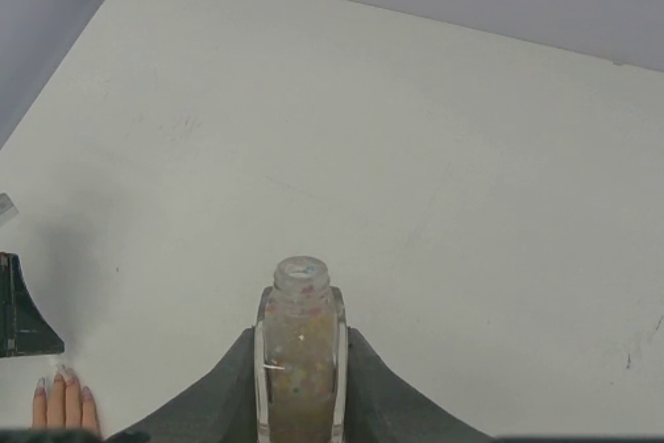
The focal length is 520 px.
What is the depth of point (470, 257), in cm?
49.8
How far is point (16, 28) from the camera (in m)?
0.749
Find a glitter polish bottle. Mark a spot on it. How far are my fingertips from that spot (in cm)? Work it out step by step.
Where the fingertips would meet: pixel (302, 338), depth ≈ 14.9 cm
Glitter polish bottle: pixel (302, 365), depth ≈ 11.3 cm
Forward = object depth − fingertip depth = 11.3 − 14.9 = -3.6 cm
Right of the fingertips ≈ 0.0 cm
Down from the fingertips ≈ 0.2 cm
Straight-line distance = √(forward² + right² + down²) = √((-3.6)² + 0.0² + 0.2²) = 3.6 cm
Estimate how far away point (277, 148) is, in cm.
59.6
